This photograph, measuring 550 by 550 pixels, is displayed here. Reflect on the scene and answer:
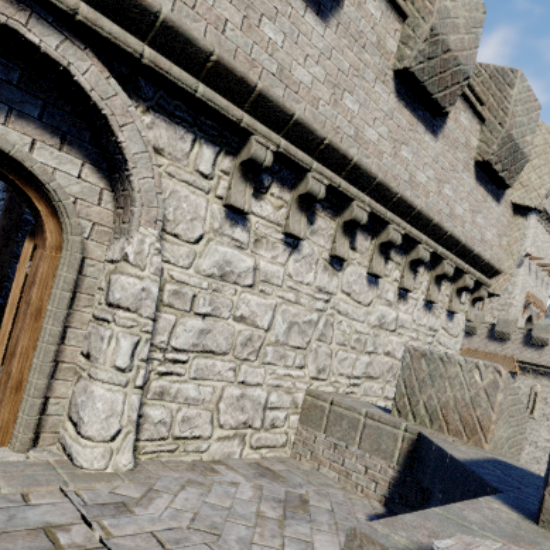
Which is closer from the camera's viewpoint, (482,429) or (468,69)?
(482,429)

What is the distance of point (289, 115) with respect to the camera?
220 inches

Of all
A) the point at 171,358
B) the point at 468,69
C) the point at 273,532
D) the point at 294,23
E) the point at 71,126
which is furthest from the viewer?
the point at 468,69

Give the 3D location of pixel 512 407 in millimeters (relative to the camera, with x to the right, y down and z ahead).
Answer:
(2923, 1638, 5292)

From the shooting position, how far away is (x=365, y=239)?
7419 mm

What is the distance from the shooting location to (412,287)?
819 cm

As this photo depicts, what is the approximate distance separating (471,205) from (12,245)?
9.25 meters

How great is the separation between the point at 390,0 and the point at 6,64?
5.07 meters

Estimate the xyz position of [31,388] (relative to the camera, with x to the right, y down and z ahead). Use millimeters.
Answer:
(-2398, 1134, 4515)

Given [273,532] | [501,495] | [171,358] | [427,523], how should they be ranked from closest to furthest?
[427,523], [501,495], [273,532], [171,358]

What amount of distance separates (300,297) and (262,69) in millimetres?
2921

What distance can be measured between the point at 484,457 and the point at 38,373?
15.0 ft

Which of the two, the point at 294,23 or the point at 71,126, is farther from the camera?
the point at 294,23

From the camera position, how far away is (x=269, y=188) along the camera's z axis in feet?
19.7

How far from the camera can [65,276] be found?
466cm

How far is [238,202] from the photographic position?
548cm

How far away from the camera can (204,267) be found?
213 inches

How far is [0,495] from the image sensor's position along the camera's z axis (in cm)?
356

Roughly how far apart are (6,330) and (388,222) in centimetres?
547

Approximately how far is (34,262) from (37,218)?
0.45 metres

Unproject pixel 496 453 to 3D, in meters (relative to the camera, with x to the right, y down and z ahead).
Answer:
(2.54, 2.04, 4.89)

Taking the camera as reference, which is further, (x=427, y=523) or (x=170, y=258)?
(x=170, y=258)

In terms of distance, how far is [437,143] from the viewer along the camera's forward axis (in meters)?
7.93
